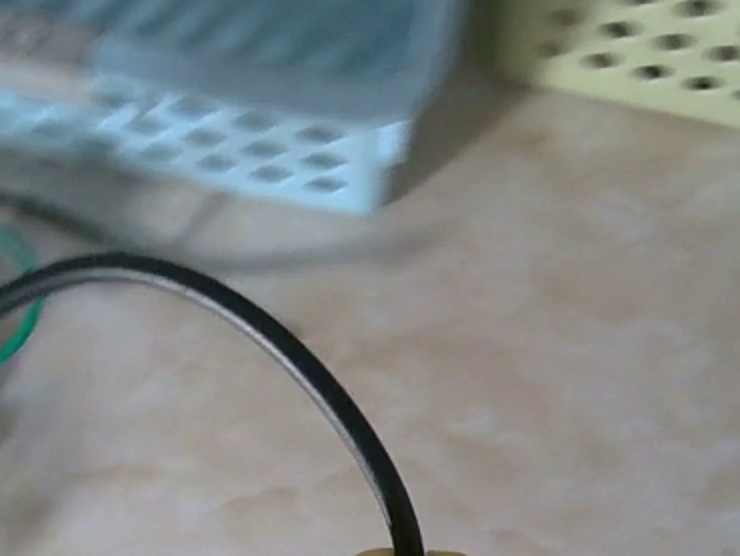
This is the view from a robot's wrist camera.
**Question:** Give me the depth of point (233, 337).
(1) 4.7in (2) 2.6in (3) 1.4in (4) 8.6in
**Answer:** 4

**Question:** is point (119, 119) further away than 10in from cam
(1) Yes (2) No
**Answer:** 2

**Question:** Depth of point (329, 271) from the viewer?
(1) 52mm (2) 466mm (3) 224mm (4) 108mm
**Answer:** 3

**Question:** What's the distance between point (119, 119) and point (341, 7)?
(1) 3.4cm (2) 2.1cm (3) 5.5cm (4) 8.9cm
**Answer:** 4

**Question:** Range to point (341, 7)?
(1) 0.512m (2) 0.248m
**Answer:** 2

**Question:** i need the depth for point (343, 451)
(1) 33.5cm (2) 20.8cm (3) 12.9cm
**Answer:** 2

